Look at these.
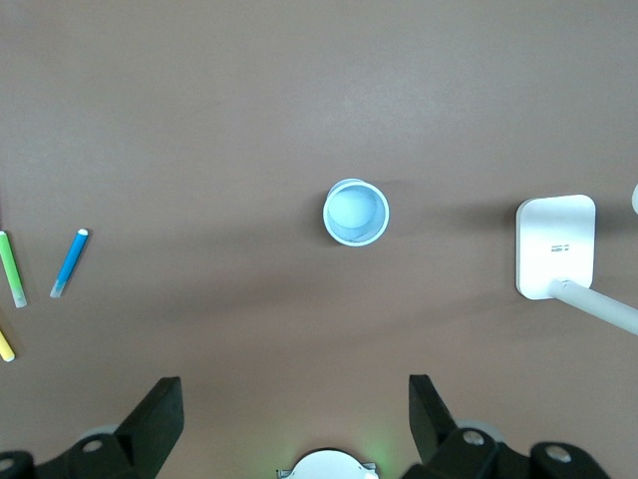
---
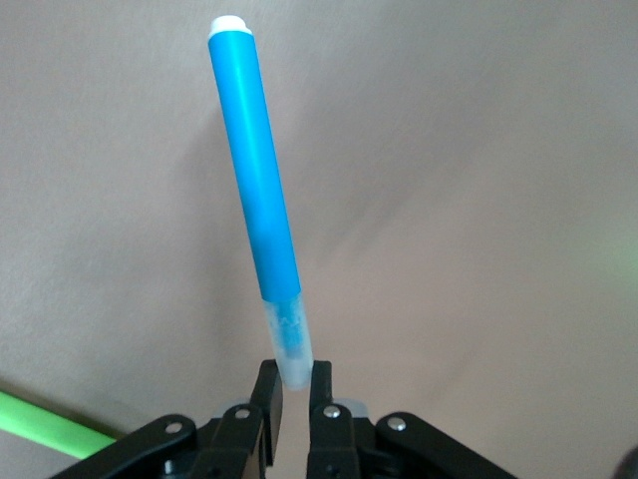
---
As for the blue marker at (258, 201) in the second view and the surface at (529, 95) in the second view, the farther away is the surface at (529, 95) in the second view.
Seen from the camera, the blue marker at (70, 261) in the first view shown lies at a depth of 637 mm.
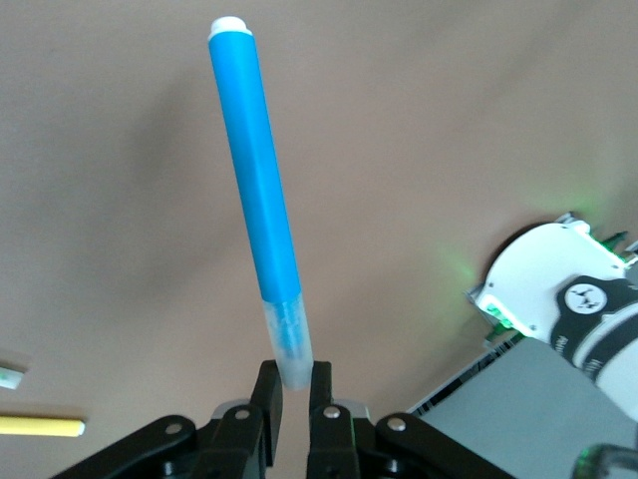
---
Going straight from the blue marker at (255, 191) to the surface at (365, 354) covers 484 mm.
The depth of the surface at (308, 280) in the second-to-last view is 247 mm.
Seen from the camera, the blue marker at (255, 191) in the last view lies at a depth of 130 mm.
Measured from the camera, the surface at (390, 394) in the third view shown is 667 mm away.
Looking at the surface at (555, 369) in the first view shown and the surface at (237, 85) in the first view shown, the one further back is the surface at (555, 369) in the first view shown.
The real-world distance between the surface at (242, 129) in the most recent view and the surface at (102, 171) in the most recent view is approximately 228 mm.
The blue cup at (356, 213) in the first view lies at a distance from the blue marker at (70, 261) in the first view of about 481 mm.
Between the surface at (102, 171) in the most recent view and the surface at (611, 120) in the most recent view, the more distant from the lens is the surface at (611, 120) in the most recent view.
